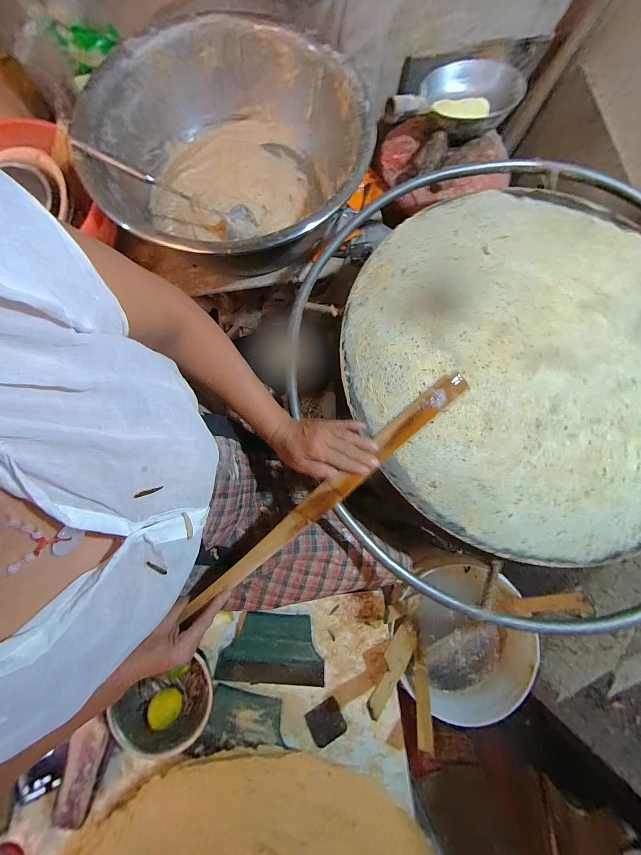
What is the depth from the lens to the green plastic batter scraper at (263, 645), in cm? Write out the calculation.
Opposite edges: (215, 665), (324, 670)
Actual size across the line of sight ≈ 20.6 cm
Size in the image = √((324 - 215)² + (670 - 665)²) = 109 px
Focal length ≈ 290 px
Depth = focal length × actual size / size in the image = 290 × 20.6 / 109 = 54.8 cm
